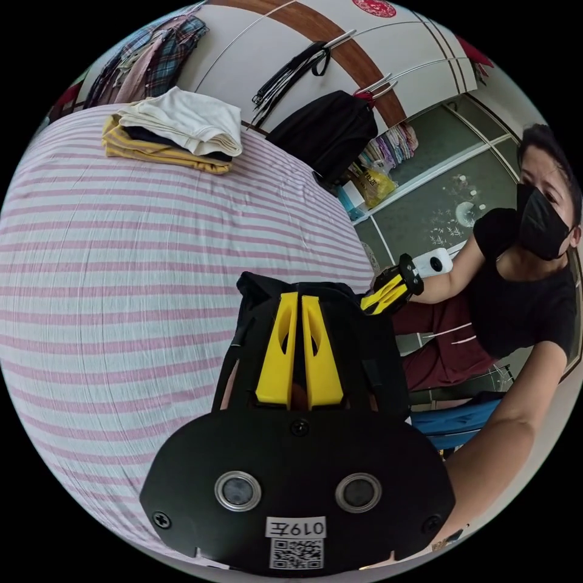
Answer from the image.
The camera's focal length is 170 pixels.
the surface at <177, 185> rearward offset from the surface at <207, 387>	2.4 inches
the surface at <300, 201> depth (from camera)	24.8 inches
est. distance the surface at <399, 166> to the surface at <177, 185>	116.6 inches
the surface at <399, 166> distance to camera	72.6 inches
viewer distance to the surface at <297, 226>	22.1 inches
